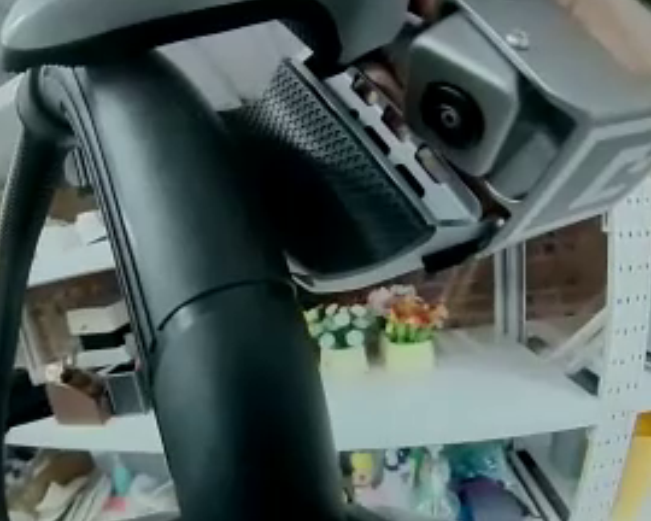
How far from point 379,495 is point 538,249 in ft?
3.156

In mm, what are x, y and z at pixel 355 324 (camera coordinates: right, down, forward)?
(74, 151, 869)

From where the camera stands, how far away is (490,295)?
124.6 centimetres

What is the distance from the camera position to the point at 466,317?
126.6 centimetres

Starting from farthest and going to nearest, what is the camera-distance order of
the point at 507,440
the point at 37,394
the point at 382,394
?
the point at 507,440, the point at 37,394, the point at 382,394

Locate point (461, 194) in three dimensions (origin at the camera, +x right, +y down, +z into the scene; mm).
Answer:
(43, -22, 116)

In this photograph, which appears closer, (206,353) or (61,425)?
(206,353)

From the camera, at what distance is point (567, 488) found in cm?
84.7

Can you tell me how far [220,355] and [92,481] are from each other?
1.376 m

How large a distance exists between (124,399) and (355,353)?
0.575 m

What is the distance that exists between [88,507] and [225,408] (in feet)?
4.244

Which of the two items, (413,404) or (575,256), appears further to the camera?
(575,256)

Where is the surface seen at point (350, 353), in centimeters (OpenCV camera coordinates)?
(6.5, 22.3, 87.0)

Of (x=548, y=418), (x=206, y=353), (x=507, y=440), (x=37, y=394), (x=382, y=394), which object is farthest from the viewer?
(x=507, y=440)

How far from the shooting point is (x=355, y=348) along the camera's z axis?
87.5 cm

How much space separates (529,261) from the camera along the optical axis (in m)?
1.220

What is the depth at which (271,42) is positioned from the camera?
802 mm

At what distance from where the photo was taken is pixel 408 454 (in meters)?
0.798

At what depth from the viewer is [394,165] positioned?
114 millimetres

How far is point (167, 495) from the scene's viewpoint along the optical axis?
890 millimetres

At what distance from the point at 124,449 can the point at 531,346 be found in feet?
4.012

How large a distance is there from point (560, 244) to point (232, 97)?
1.186 metres

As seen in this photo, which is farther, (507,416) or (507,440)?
(507,440)
